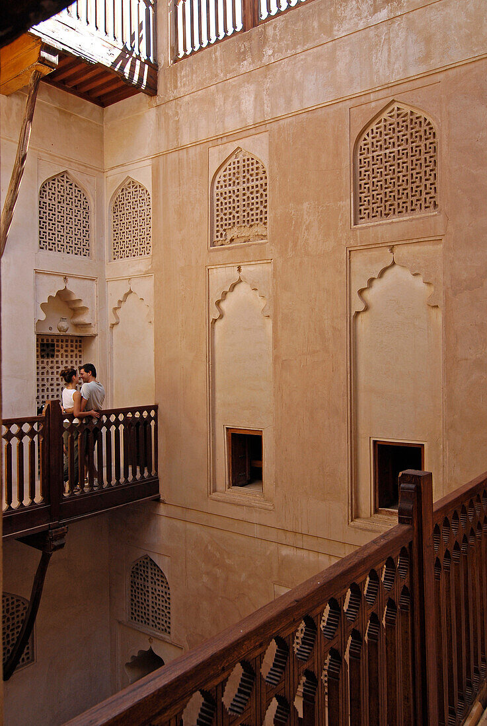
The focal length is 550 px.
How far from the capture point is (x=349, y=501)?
16.3 feet

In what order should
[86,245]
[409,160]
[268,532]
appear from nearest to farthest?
[409,160] → [268,532] → [86,245]

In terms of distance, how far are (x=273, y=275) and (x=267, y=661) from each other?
3.73 m

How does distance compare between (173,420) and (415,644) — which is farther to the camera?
(173,420)

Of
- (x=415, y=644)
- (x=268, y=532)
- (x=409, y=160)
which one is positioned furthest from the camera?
(x=268, y=532)

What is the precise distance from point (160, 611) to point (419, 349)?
4.49m

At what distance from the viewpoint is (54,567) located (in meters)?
6.64

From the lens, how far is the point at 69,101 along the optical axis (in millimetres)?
6566

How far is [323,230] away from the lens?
515cm

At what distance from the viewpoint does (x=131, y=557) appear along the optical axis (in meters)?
6.99

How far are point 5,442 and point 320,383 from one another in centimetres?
302

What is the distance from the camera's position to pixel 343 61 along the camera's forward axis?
5012 mm

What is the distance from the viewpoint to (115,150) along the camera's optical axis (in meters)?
6.88

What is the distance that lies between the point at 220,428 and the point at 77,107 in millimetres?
4270

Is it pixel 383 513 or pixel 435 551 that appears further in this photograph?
pixel 383 513

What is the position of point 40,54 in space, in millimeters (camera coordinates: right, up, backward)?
(-1781, 2712, -4793)

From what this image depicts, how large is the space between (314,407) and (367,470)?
2.46 feet

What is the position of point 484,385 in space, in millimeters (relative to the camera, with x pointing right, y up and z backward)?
(1897, -175, -4305)

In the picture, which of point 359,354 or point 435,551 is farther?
point 359,354

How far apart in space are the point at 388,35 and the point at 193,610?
6.11 metres

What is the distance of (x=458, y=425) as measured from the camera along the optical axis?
14.5 ft

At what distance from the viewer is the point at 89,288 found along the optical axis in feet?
22.7

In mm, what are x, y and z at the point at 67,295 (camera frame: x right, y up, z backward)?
(-2176, 838, -6758)
